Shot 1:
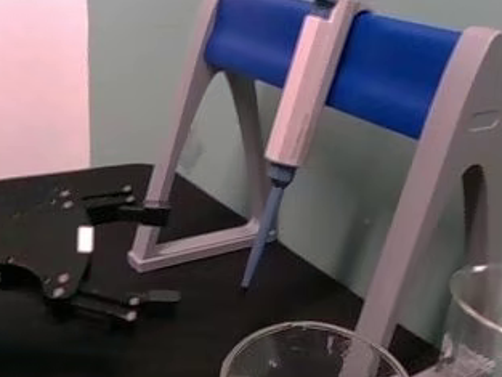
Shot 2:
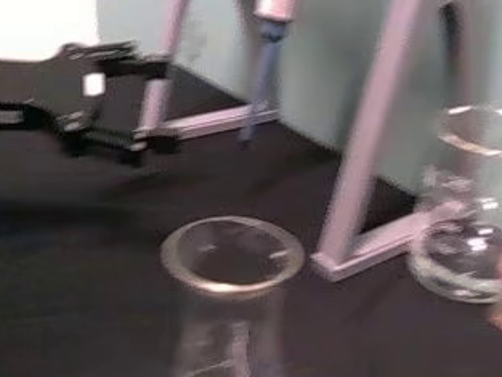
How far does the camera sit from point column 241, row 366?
~8.5 inches.

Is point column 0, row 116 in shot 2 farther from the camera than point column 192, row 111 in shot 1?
Nope.

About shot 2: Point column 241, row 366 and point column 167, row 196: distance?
~14.0 inches.

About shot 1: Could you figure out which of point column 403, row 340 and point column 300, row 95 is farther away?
Point column 403, row 340.

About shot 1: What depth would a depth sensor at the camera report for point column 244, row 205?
~29.8 inches.

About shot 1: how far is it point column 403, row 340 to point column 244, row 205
~11.1 inches.

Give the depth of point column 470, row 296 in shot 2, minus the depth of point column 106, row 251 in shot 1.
-8.2 inches.

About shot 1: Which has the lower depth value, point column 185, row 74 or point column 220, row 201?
Point column 185, row 74.

